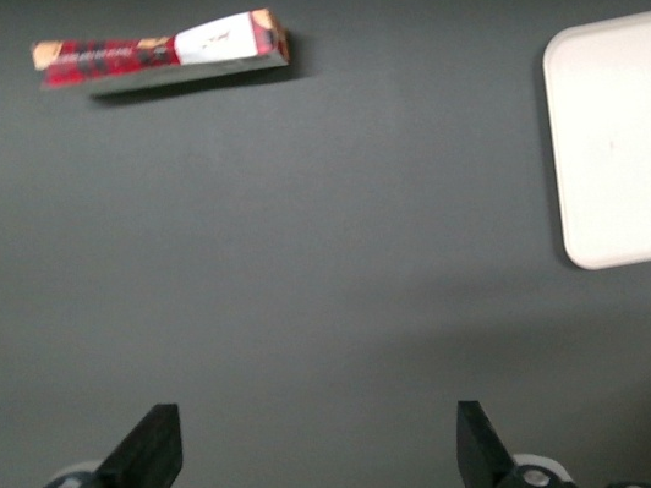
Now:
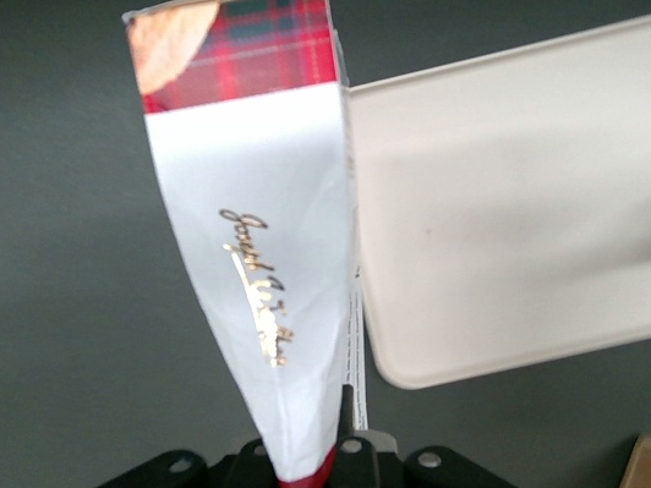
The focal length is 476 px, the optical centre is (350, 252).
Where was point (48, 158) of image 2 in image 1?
[331, 71]
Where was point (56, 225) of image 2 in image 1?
[329, 124]
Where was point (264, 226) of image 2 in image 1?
out of view
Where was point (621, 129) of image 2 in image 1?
out of view
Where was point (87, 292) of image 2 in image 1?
[344, 178]
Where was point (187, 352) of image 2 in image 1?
[414, 231]
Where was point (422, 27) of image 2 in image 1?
out of view
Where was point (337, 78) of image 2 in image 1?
moved
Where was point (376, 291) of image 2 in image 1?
[568, 190]
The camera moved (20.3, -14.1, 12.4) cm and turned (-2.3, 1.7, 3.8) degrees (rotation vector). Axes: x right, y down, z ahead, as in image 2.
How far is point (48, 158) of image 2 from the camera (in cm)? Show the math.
Same point in image 1: (331, 71)
Lens distortion: small
Corrected for the turn = (331, 71) rotated by (2.3, -1.7, -3.8) degrees = (304, 51)
Parallax in x = 304 − 48 = 256 px
Pixels from centre = 304 − 350 = -46 px
Depth = (focal length × move right − pixels from centre × move ahead) ÷ parallax = (476 × 20.3 − (-46) × 12.4) ÷ 256 = (9662.8 − (-570.4)) ÷ 256 = 10233.2 ÷ 256 = 40.0 cm
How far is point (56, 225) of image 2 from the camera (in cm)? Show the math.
Same point in image 1: (329, 124)
Lens distortion: small
Corrected for the turn = (329, 124) rotated by (2.3, -1.7, -3.8) degrees = (305, 105)
Parallax in x = 305 − 56 = 249 px
Pixels from centre = 305 − 350 = -45 px
Depth = (focal length × move right − pixels from centre × move ahead) ÷ parallax = (476 × 20.3 − (-45) × 12.4) ÷ 249 = (9662.8 − (-558)) ÷ 249 = 10220.8 ÷ 249 = 41.0 cm
